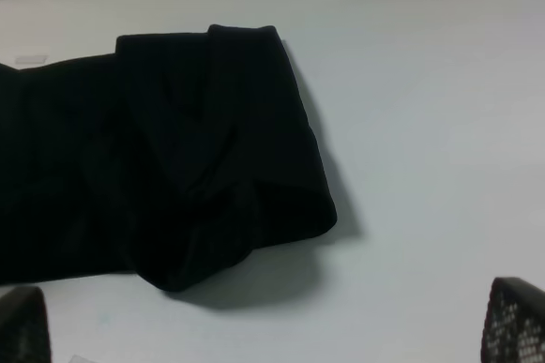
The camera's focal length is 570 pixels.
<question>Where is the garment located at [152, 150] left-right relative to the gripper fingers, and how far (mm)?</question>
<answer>69 mm to the left</answer>
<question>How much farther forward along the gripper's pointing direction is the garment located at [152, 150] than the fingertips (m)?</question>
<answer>about 0.34 m</answer>
